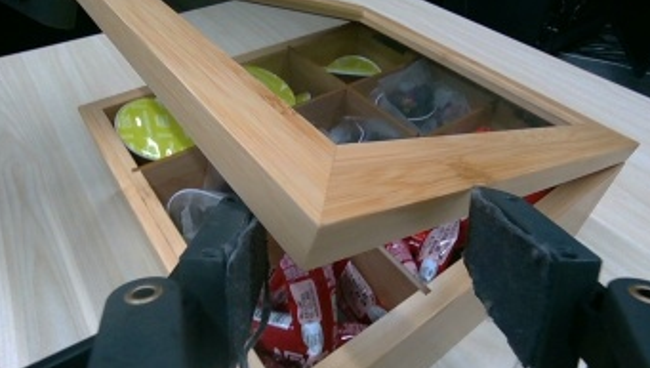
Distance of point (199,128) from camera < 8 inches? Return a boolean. True
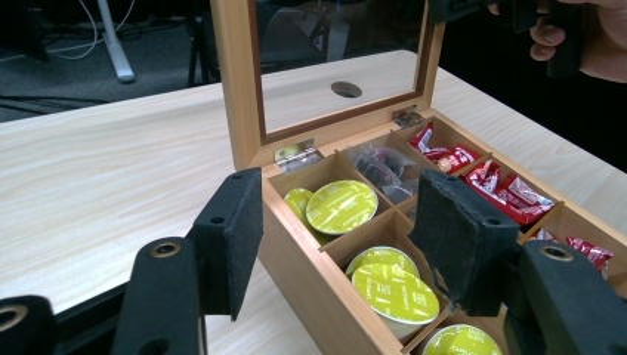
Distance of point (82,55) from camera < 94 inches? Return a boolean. True
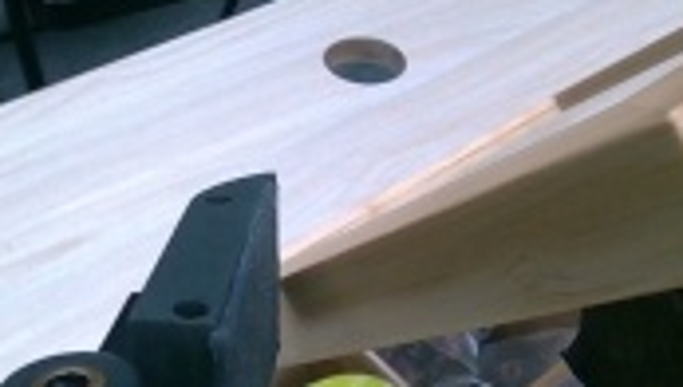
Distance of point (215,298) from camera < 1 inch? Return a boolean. False
